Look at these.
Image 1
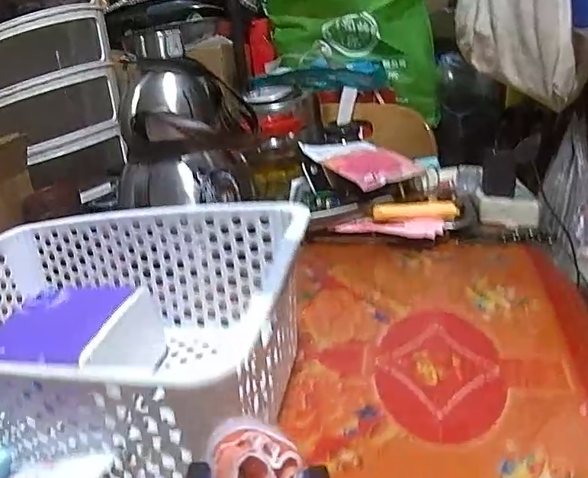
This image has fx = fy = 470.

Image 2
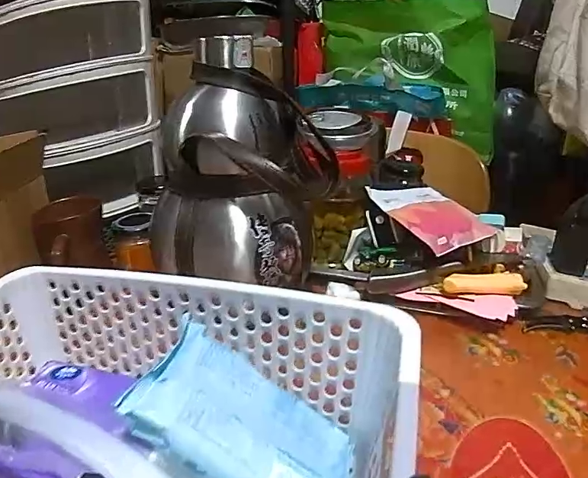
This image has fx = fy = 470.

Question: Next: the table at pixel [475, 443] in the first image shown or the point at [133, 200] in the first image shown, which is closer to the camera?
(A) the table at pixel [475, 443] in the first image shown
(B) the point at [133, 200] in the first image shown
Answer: (A) the table at pixel [475, 443] in the first image shown

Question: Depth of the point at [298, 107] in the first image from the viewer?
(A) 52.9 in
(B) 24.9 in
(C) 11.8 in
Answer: (B) 24.9 in

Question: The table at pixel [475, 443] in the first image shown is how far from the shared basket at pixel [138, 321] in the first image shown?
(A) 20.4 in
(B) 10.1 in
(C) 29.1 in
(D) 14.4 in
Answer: (B) 10.1 in

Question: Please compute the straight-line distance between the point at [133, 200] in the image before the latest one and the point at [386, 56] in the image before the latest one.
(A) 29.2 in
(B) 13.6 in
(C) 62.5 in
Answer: (A) 29.2 in

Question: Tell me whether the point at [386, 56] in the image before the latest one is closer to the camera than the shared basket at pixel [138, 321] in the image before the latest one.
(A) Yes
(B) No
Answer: (B) No

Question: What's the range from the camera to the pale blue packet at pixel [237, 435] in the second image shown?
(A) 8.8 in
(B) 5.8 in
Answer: (A) 8.8 in

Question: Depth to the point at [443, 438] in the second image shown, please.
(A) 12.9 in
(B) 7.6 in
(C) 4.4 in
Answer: (A) 12.9 in

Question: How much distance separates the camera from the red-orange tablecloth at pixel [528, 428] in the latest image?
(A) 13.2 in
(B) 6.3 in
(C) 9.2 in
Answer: (A) 13.2 in

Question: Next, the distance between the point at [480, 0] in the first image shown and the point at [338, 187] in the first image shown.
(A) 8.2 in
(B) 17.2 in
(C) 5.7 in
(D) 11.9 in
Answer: (B) 17.2 in

